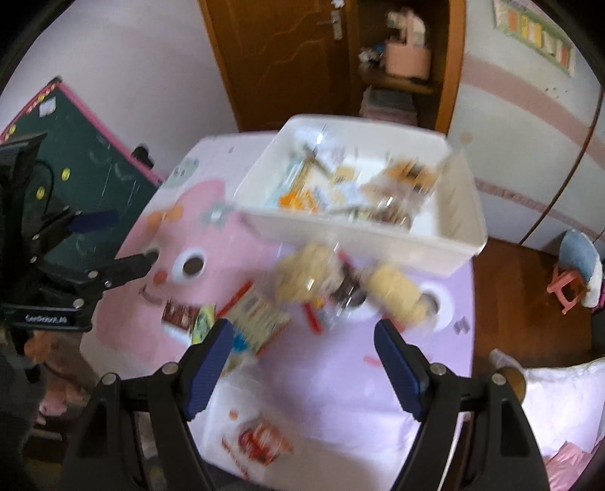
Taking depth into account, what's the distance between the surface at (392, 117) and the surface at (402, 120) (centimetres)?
5.3 cm.
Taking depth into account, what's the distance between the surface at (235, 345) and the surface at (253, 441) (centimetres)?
11.7 cm.
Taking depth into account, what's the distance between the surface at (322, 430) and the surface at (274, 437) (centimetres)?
5.5 cm.
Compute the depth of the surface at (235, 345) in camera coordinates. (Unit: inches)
9.9 in.
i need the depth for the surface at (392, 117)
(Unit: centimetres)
89.5 cm.
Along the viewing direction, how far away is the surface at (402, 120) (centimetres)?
88.9 cm.
